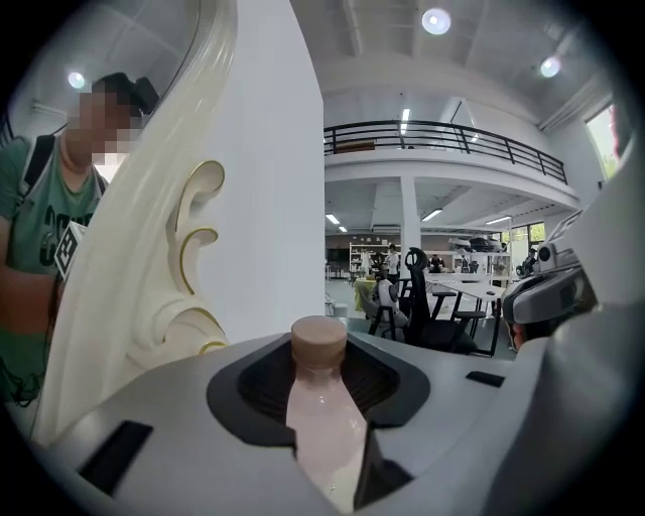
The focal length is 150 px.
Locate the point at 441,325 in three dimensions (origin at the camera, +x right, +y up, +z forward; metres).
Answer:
(1.026, -0.574, 1.039)

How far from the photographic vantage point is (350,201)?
338.7cm

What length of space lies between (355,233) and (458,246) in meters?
3.146

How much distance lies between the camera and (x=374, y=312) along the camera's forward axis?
1.308m

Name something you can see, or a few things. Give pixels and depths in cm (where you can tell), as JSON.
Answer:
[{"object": "small pale-pink bottle", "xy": [326, 417]}, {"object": "cap", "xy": [318, 339], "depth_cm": 8.6}]

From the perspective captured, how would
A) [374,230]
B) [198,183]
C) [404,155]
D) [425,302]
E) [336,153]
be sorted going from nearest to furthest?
[198,183] → [425,302] → [404,155] → [336,153] → [374,230]

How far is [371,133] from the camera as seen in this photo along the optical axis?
7.415 ft

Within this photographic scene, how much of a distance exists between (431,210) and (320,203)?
4315mm

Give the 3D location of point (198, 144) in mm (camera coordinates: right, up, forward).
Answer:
(-121, 111, 102)

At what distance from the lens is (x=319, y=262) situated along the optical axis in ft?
1.895

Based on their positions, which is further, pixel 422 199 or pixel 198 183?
pixel 422 199

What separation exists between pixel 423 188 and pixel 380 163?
133.2 cm

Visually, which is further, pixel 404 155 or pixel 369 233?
pixel 369 233

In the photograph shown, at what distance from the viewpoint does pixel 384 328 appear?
1304 millimetres

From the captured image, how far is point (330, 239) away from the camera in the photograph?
5.122 metres

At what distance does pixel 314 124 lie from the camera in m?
0.520

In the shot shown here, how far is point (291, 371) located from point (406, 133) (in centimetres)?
354.4

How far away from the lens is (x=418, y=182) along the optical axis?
6.932 feet
